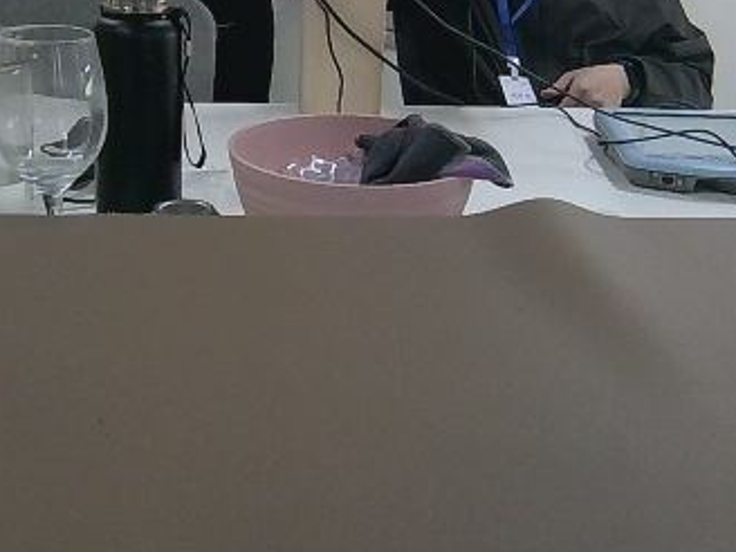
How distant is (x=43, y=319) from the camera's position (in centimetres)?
49.4

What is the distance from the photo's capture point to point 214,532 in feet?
1.177

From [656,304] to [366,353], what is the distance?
0.166 metres

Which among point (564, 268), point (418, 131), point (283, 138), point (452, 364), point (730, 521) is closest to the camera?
point (730, 521)

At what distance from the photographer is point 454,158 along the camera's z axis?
0.756m

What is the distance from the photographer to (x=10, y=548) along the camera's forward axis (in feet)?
1.135

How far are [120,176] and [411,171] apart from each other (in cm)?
24.2

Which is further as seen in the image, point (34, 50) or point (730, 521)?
point (34, 50)

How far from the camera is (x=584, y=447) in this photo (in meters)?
0.421

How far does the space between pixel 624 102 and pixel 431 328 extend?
1198 millimetres

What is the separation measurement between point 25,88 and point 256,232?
184mm

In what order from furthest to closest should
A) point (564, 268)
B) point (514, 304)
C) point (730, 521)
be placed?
point (564, 268)
point (514, 304)
point (730, 521)

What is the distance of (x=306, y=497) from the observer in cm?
38.0

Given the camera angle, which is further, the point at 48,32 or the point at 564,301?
the point at 48,32

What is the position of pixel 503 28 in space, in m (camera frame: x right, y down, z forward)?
(0.212, -0.387, 1.606)

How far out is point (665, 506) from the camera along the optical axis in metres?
0.388

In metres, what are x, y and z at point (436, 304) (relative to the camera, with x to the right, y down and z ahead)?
(0.035, 0.014, 0.534)

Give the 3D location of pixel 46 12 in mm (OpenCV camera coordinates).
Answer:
(-410, -335, 1302)

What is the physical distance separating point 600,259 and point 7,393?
33.2 centimetres

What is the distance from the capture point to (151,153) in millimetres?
825

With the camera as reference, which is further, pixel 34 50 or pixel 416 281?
pixel 34 50

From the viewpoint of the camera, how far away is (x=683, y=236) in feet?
2.107

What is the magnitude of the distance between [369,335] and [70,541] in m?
0.187
